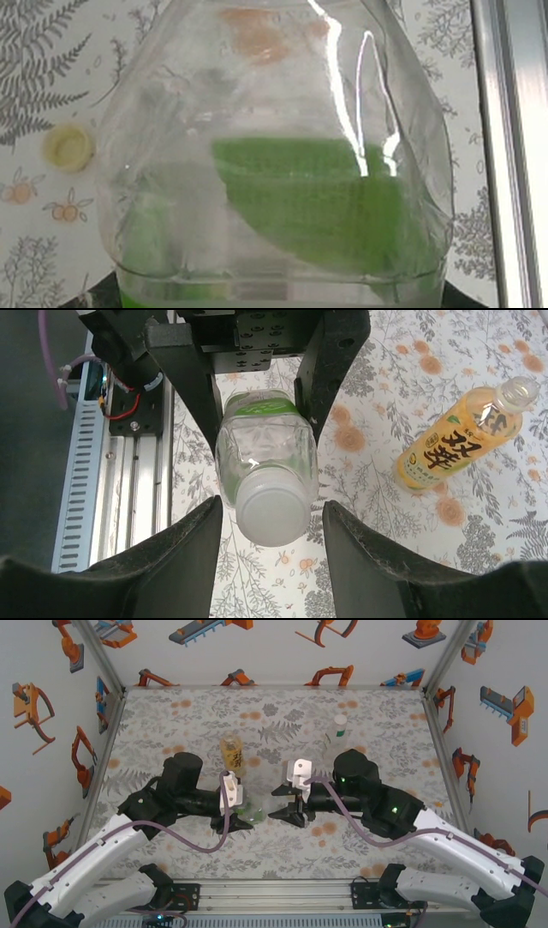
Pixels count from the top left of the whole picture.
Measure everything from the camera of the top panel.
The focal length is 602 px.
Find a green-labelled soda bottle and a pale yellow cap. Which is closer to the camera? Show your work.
Green-labelled soda bottle: pixel (279, 274), depth ~ 8.2 cm
Pale yellow cap: pixel (68, 146), depth ~ 38.9 cm
Depths: 8.2 < 38.9
Closer to the camera: green-labelled soda bottle
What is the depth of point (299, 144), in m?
0.08
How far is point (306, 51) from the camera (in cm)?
7.9
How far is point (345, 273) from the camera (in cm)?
8.2
